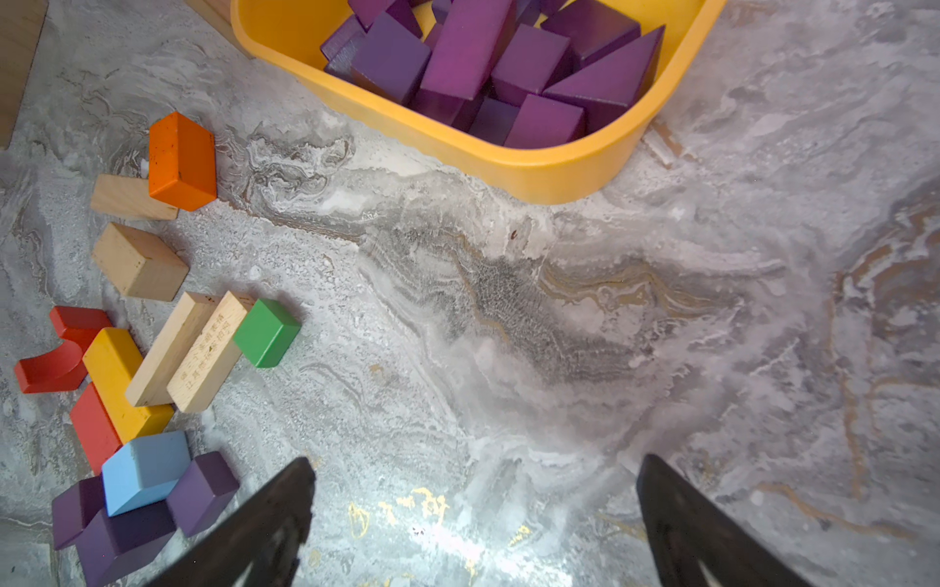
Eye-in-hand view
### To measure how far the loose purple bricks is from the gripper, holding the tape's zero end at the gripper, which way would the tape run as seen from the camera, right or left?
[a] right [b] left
b

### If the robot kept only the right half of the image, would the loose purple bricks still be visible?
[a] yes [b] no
b

